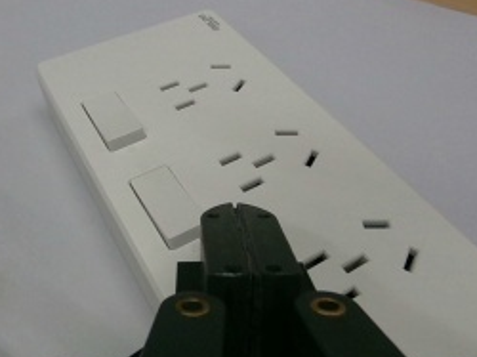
With the power strip as reference, answer right or left: where is the rocker switch in the image?
Left
Would the rocker switch be narrow enough for fingers opened to 3 cm? Reply YES or NO.
YES
